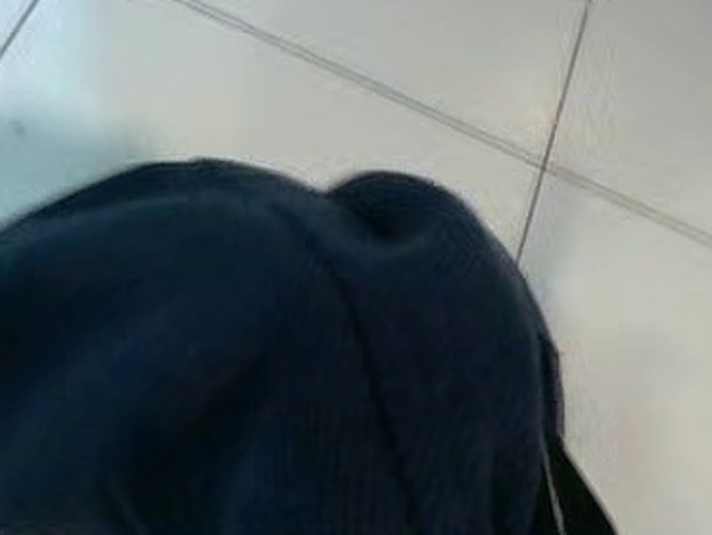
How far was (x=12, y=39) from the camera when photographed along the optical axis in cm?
81.8

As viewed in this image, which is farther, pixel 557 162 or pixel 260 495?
pixel 557 162

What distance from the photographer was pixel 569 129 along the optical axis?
984 millimetres

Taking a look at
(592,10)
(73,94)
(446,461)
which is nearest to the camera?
(446,461)

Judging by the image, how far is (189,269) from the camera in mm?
79

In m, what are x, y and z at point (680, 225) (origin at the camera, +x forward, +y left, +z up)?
(0.991, -0.414, 0.054)

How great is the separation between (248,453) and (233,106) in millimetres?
820

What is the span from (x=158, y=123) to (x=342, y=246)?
80.2 cm

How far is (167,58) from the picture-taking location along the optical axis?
2.819ft

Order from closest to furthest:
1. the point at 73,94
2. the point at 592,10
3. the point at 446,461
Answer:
the point at 446,461 < the point at 73,94 < the point at 592,10

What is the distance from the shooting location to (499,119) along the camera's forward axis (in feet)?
3.142

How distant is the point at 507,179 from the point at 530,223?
6.0 centimetres

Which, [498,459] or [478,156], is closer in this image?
[498,459]

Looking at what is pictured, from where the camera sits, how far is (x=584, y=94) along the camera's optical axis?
1.006 meters

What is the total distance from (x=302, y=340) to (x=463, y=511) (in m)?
0.021

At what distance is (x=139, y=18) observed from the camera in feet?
2.829

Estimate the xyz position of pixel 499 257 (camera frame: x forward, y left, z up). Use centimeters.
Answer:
(9.1, -1.7, 0.1)

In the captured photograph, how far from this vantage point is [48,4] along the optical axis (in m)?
0.838

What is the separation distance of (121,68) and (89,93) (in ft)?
0.148

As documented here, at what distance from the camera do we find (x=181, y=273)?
8.0 cm

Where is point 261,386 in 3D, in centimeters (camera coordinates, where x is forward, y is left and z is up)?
(7.6, 0.9, -1.1)

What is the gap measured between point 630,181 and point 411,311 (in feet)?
3.229
